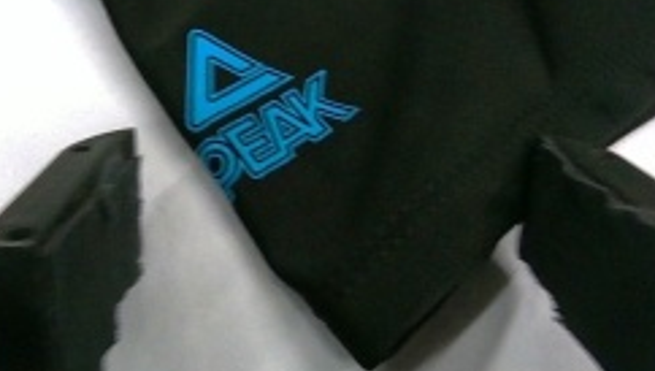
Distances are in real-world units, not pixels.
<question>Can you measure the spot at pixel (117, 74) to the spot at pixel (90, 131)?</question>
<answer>~1.3 centimetres</answer>
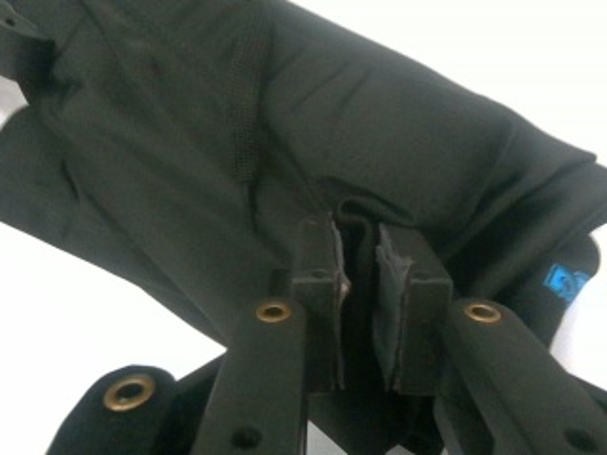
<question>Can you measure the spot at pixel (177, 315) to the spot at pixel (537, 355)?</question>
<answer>~10.4 centimetres</answer>
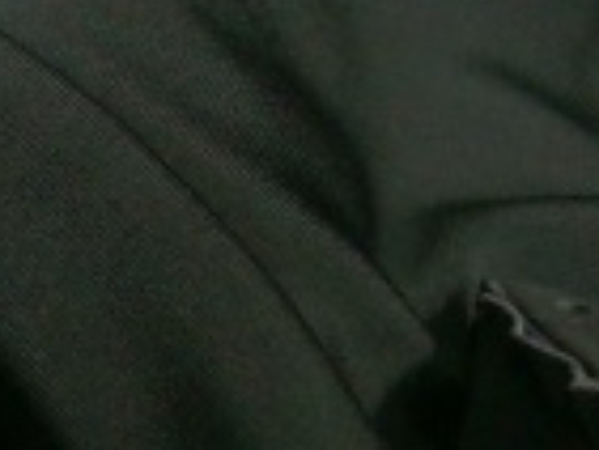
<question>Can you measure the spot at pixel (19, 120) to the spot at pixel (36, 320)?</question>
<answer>~2.1 centimetres</answer>
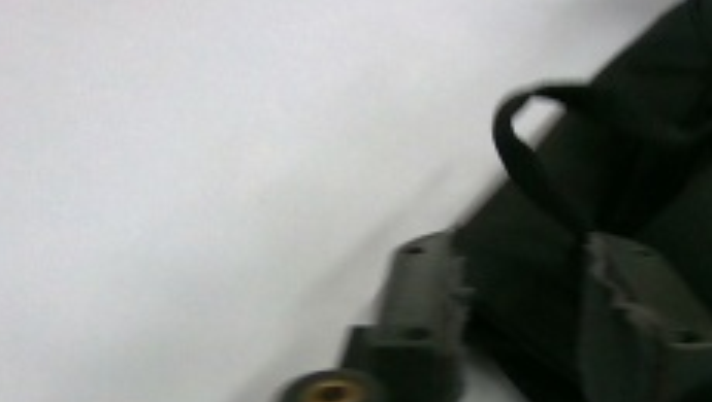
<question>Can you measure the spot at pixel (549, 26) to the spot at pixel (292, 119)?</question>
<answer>~10.3 centimetres</answer>
